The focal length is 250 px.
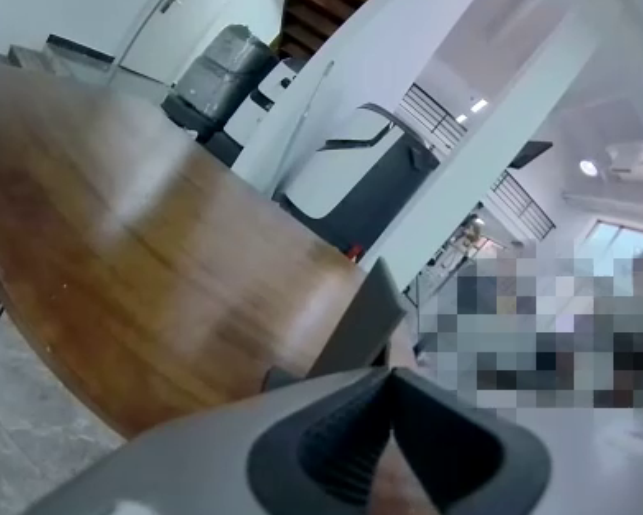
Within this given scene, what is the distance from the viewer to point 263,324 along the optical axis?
0.295 m

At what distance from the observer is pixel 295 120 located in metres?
1.213

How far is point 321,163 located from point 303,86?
18.19 inches

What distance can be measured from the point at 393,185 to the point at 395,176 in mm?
49

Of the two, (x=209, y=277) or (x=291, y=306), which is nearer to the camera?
(x=209, y=277)

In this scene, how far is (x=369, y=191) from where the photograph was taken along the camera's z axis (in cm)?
137.9

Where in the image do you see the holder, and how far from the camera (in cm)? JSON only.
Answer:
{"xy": [364, 316], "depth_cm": 16.7}

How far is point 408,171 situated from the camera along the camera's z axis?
4.284 feet

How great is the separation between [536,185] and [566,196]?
106.5 cm

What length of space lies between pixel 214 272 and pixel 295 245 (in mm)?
244

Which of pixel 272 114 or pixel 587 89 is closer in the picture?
pixel 272 114

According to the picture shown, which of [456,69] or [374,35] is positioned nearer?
[374,35]

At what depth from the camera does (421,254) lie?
3.292 feet

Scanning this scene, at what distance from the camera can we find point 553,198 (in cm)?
505.8

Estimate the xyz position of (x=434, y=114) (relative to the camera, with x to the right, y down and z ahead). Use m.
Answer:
(2.979, -4.004, 5.720)

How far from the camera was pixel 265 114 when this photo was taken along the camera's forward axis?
5.902 feet

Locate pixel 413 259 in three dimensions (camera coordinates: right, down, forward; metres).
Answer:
(0.394, 0.009, 1.018)

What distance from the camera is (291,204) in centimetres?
154.3
